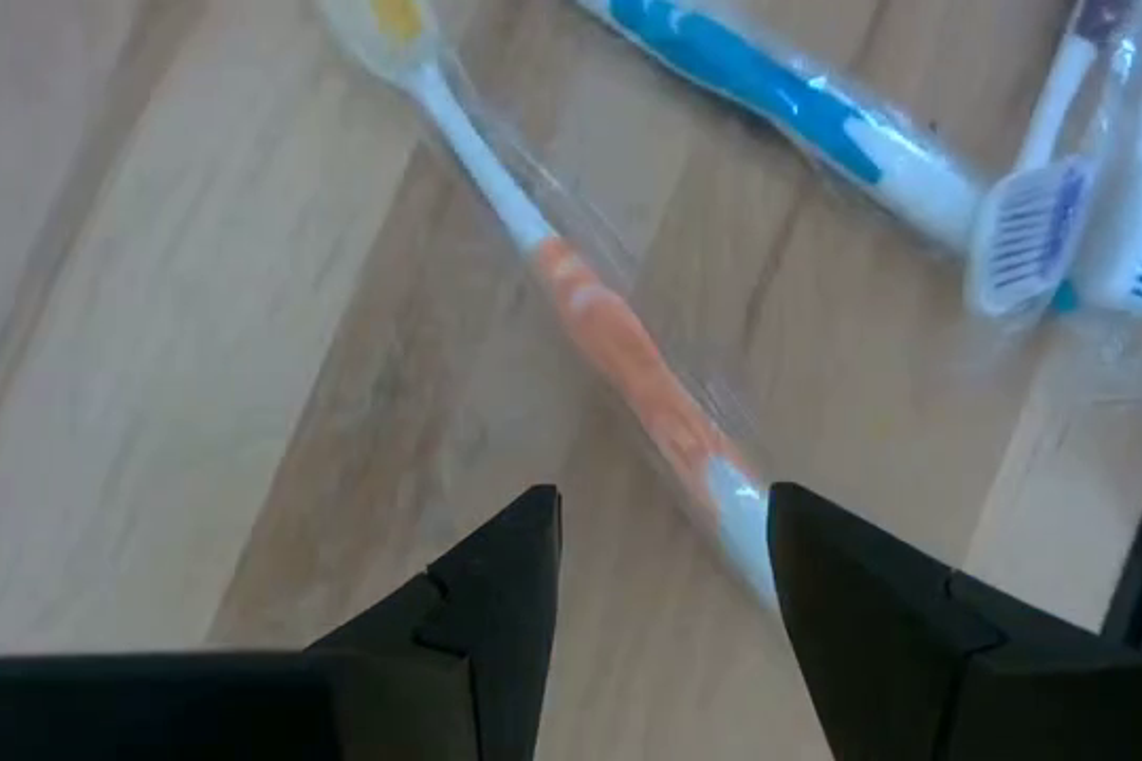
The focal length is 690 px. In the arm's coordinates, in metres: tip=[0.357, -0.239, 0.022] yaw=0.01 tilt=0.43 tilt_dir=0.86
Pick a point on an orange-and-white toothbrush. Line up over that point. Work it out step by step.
Orange-and-white toothbrush: pixel (622, 351)
Where the gripper would land: (608, 480)
Offset right in the image ≈ 0.002 m
Offset up in the image ≈ 0.025 m
Image right, in the arm's axes = (cos(yaw), sin(yaw)) = (cos(0.01), sin(0.01)) = (1.000, 0.010)
Image up, in the arm's axes = (-sin(yaw), cos(yaw)) = (-0.010, 1.000)
Move = offset right * image right + offset up * image up = 0.002 * (1.000, 0.010) + 0.025 * (-0.010, 1.000) = (0.002, 0.025) m
Target = tip + move = (0.357, -0.239) + (0.002, 0.025) = (0.359, -0.214) m
Distance to move = sqrt(0.002^2 + 0.025^2) = 0.025 m
Already lined up (within 0.02 m)? 0.025 >= 0.02, so no
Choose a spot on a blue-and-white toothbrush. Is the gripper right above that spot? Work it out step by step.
Blue-and-white toothbrush: pixel (802, 106)
Where the gripper would land: (608, 480)
Offset right in the image ≈ 0.036 m
Offset up in the image ≈ 0.073 m
Image right, in the arm's axes = (cos(yaw), sin(yaw)) = (cos(0.01), sin(0.01)) = (1.000, 0.010)
Image up, in the arm's axes = (-sin(yaw), cos(yaw)) = (-0.010, 1.000)
Move = offset right * image right + offset up * image up = 0.036 * (1.000, 0.010) + 0.073 * (-0.010, 1.000) = (0.035, 0.073) m
Target = tip + move = (0.357, -0.239) + (0.035, 0.073) = (0.392, -0.166) m
Distance to move = sqrt(0.035^2 + 0.073^2) = 0.081 m
Lined up (within 0.02 m)? 0.081 >= 0.02, so no
